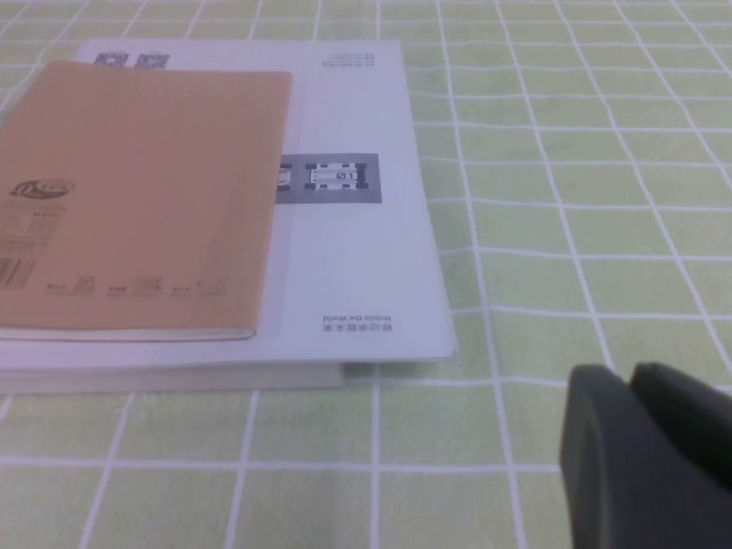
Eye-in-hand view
**Question:** Has the point at x=663, y=45 got more than 340 mm of space between it and the camera? Return a boolean.
**Answer:** True

**Question:** The point at x=68, y=285 or the point at x=328, y=164, farther from camera?
**Answer:** The point at x=328, y=164.

**Question:** Please give distance of the point at x=577, y=279 from the point at x=68, y=285. Give it in millimetres. No need to be exact.
**Answer:** 220 mm.

**Question:** Need depth of the point at x=519, y=446 from the camera. Give it in millimetres. No need to be exact.
**Answer:** 254 mm.

**Question:** How far away from the viewer does the point at x=647, y=310 sit? Give it in millimetres. No need to be exact.
**Answer:** 306 mm.

**Question:** Give the depth of the point at x=112, y=122 relative to the camera. Give it in millimetres. No need to be exact.
**Answer:** 361 mm.

**Question:** Tell me the distance from the viewpoint to the point at x=577, y=279. Give it in millimetres. No need to be exact.
**Answer:** 320 mm.

